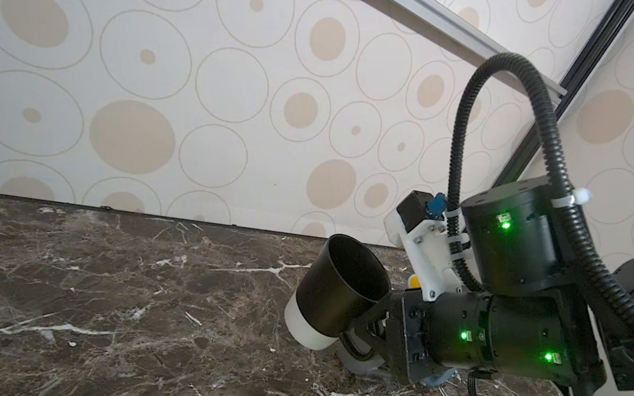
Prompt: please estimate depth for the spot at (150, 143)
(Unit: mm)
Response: 586 mm

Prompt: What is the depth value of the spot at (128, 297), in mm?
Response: 458 mm

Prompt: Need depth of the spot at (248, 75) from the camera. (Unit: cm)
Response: 57.9 cm

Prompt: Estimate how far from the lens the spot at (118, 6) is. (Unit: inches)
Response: 19.5 in

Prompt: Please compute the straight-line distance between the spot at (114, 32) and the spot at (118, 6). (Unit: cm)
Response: 3.0 cm

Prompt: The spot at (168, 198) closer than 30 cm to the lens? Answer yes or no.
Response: no

